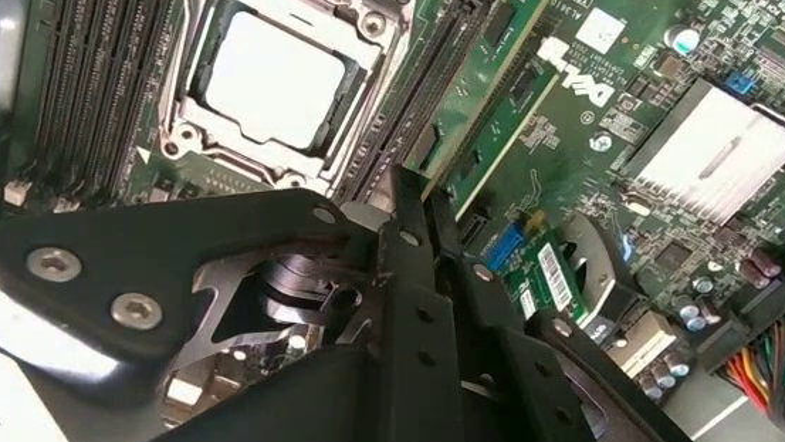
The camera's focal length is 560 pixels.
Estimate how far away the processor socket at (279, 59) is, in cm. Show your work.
Physical span ≈ 7.6 cm
Opposite edges: (186, 14), (377, 108)
Span in pixels = √((377 − 186)² + (108 − 14)²) = 213 px
Distance from the camera = focal length × physical span ÷ span in pixels = 560 × 7.6 ÷ 213 = 20.0 cm
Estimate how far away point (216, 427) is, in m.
0.069
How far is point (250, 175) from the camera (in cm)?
22.9
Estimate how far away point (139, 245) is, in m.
0.085
